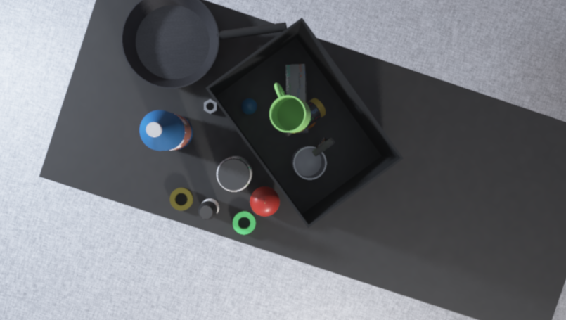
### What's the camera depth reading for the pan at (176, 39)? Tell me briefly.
Roughly 1.55 m from the viewpoint.

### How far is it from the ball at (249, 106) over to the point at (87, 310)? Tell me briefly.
Around 1.42 m.

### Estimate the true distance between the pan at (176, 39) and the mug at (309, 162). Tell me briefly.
Close to 0.46 m.

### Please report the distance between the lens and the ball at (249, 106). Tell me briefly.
1.52 m.

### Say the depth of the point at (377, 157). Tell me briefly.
Somewhere near 1.57 m.

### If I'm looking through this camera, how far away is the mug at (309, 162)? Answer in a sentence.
I'd estimate 1.56 m.

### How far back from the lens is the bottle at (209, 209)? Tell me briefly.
Roughly 1.44 m.

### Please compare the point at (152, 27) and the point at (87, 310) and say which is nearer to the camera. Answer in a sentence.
That would be the point at (152, 27).

